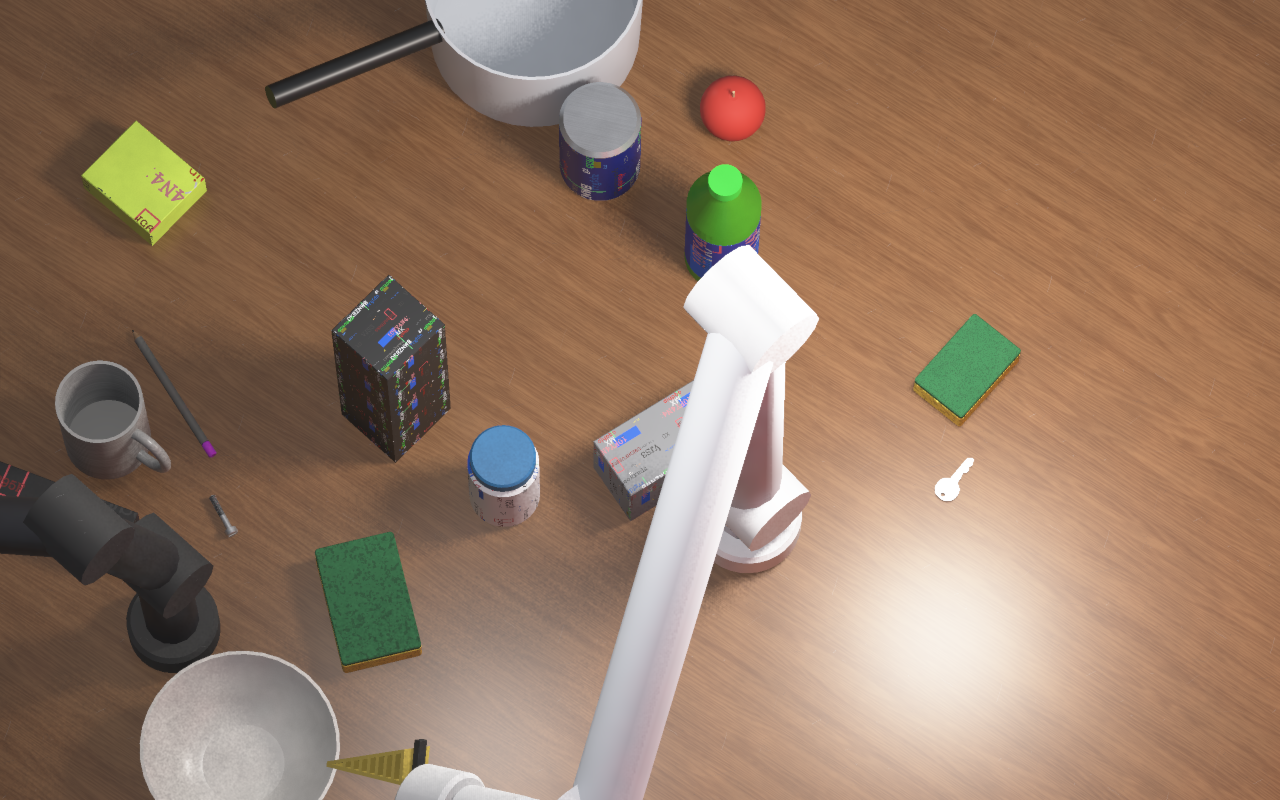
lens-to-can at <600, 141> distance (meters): 5.1
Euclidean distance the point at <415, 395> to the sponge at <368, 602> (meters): 0.2
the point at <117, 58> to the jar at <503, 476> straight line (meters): 0.6
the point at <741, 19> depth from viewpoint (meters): 5.2
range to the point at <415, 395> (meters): 5.0
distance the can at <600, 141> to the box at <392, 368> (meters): 0.3
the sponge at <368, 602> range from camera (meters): 5.0
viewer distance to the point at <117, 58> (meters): 5.2
